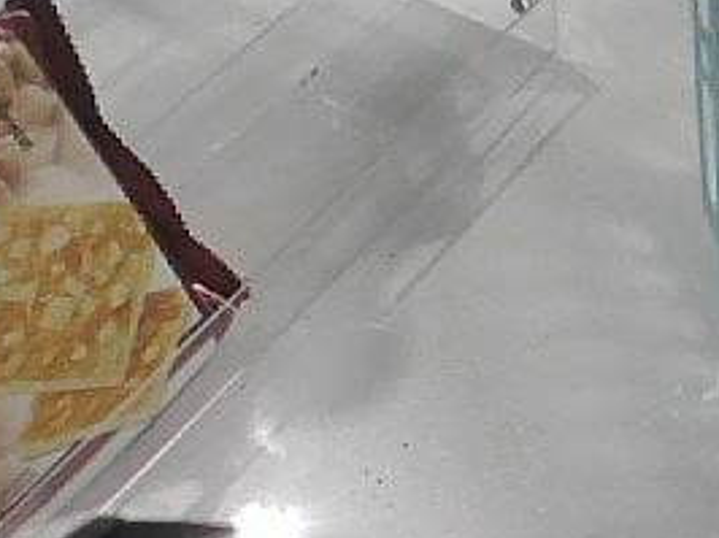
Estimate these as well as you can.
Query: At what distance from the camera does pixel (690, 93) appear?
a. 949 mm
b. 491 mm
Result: b
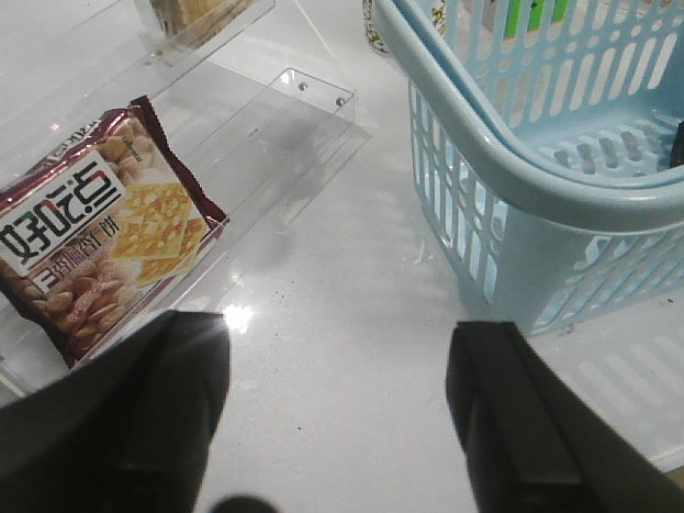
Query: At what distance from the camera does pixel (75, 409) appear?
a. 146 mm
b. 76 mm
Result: b
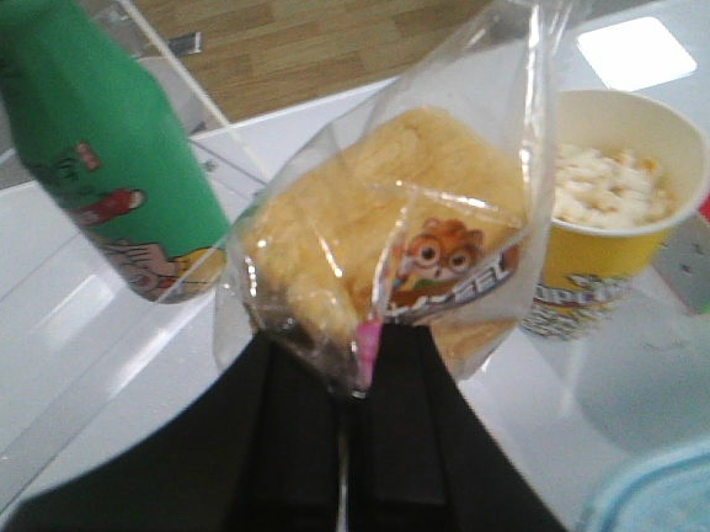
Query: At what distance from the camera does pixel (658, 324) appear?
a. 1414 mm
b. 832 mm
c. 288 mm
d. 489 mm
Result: d
